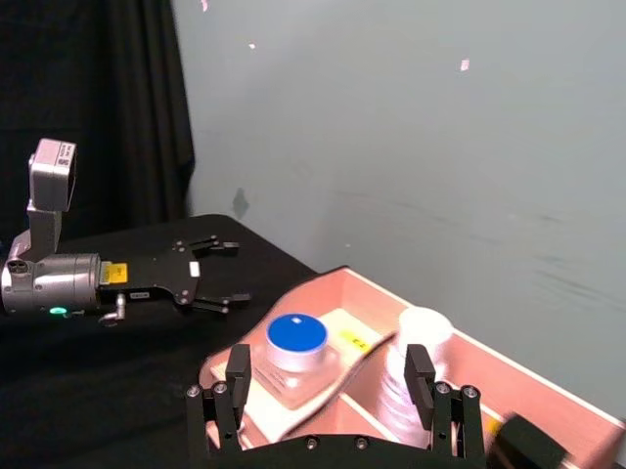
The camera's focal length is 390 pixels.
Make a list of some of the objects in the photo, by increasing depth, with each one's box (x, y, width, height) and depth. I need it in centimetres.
black plastic object: [487, 415, 79, 54]; 23.2 cm
white plastic bottle: [378, 307, 76, 141]; 26.2 cm

